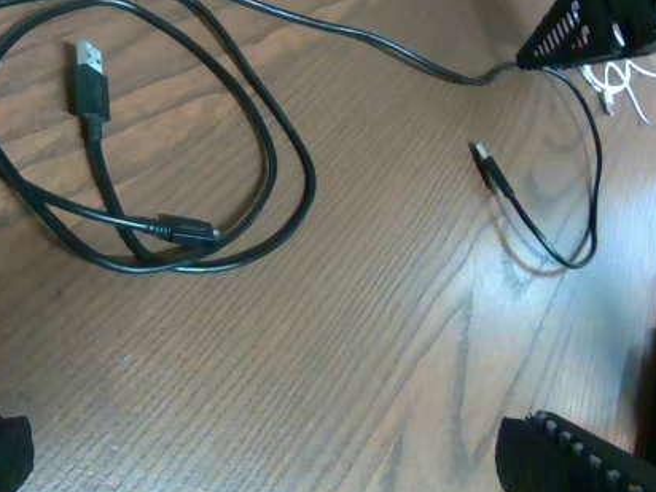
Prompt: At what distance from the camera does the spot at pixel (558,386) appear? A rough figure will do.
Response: ~37 cm.

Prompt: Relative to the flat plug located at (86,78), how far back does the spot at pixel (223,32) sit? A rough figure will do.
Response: ~7 cm.

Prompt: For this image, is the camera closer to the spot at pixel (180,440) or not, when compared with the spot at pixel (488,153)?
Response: Yes.

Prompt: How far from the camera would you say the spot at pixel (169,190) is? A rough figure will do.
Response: ~23 cm.

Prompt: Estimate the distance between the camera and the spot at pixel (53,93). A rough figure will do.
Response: ~21 cm.

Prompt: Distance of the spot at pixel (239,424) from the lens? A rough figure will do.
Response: ~21 cm.

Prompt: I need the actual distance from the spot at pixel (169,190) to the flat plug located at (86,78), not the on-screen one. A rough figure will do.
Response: ~6 cm.

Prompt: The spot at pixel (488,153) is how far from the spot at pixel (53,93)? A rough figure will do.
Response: ~31 cm.

